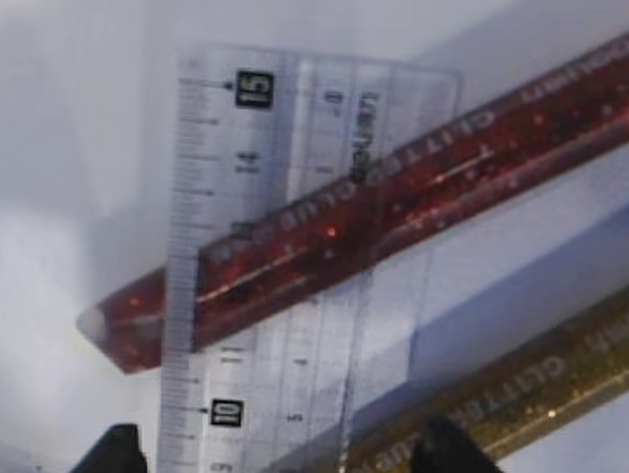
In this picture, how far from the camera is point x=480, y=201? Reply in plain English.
I'd say 4.8 inches.

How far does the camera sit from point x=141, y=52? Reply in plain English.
Roughly 4.8 inches.

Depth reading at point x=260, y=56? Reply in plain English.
Approximately 4.5 inches.

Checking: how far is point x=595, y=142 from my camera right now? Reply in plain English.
Looks like 4.7 inches.

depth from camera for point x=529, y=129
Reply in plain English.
4.7 inches or so.

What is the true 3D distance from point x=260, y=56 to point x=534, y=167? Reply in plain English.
They're about 1.6 inches apart.

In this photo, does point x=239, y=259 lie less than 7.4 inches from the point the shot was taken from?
yes

